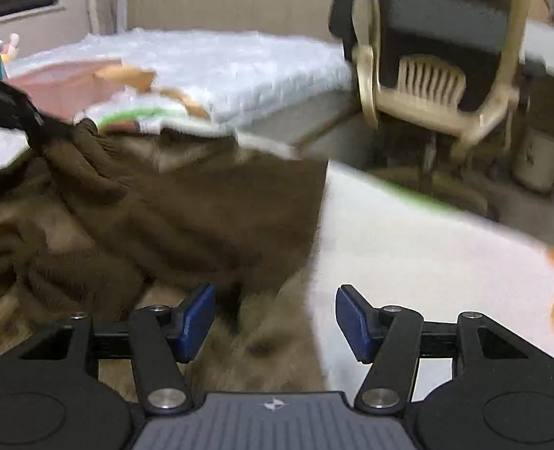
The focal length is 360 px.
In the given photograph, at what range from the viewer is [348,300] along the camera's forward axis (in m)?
0.115

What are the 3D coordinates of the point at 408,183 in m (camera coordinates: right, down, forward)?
(0.471, -0.146, 1.225)

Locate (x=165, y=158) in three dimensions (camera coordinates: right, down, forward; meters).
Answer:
(-0.096, -0.057, 0.297)

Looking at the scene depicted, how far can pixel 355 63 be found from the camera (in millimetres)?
974

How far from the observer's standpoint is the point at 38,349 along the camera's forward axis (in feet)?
0.233

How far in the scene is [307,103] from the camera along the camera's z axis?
81.1 centimetres

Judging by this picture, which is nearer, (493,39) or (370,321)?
(370,321)

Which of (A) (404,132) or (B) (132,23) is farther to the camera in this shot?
(B) (132,23)

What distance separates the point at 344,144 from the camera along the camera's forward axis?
1156mm

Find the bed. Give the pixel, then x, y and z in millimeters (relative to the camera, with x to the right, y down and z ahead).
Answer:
[220, 68], at (-132, -361, 770)

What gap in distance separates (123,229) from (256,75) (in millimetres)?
611

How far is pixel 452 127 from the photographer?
0.842m

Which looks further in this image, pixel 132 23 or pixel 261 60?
pixel 132 23

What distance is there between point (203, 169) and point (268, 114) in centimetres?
45.0

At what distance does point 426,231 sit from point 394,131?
84.1 cm

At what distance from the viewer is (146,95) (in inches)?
22.18

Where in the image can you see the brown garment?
(182, 208)

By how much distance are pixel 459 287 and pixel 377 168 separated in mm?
1256

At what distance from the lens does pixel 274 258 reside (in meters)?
0.181
